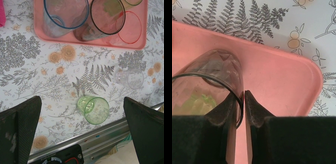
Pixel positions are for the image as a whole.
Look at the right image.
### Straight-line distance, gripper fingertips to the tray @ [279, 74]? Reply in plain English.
From the end effector fingertips to the tray @ [279, 74] it is 0.06 m.

